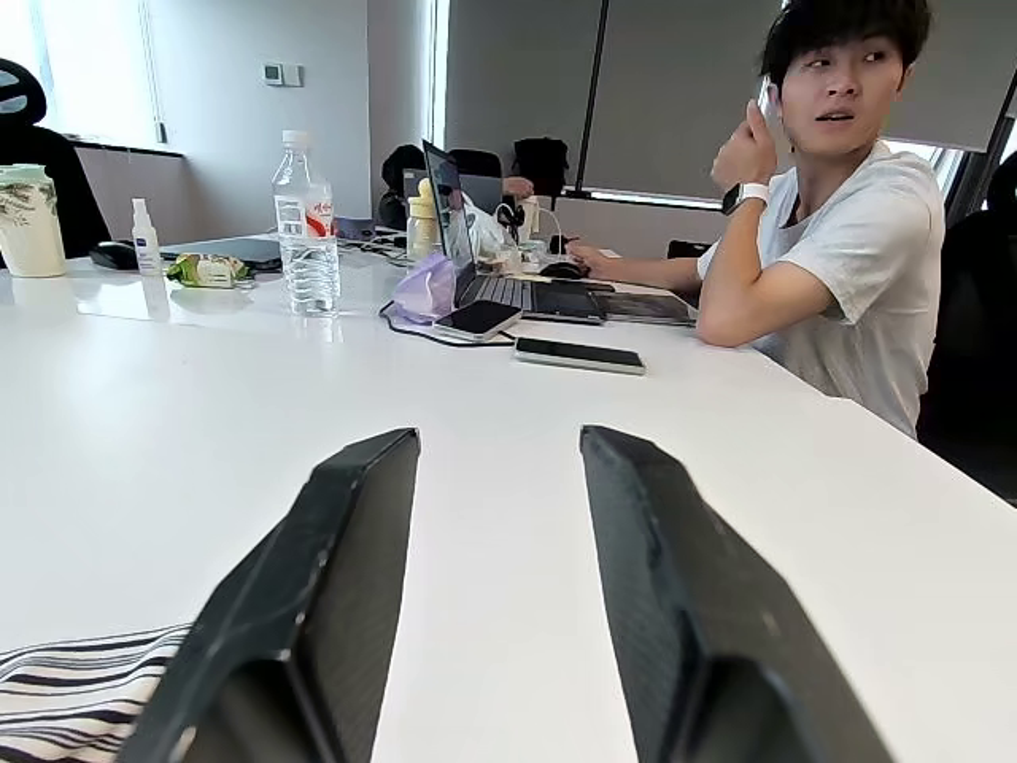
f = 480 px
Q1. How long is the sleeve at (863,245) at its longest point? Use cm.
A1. 17.5 cm

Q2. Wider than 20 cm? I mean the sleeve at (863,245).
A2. Nope

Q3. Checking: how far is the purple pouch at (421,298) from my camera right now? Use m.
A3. 0.671 m

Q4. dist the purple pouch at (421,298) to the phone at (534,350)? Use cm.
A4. 19.4 cm

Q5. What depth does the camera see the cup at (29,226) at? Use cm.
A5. 69.8 cm

